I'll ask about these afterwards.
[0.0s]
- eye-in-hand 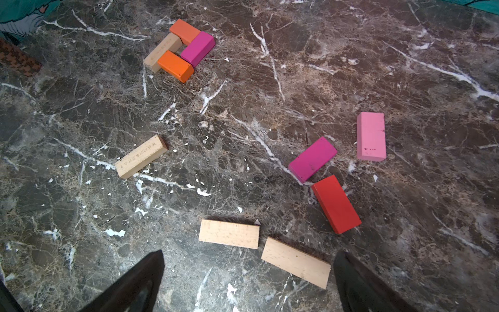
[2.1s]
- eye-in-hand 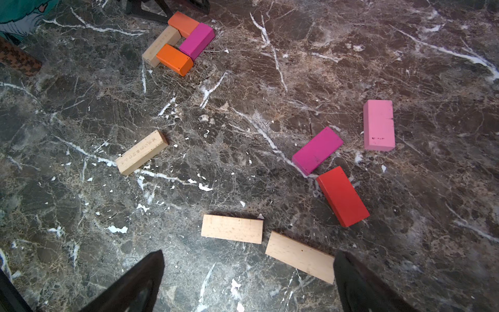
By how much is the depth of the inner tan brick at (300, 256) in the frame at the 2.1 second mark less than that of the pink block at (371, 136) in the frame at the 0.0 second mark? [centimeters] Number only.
3.6
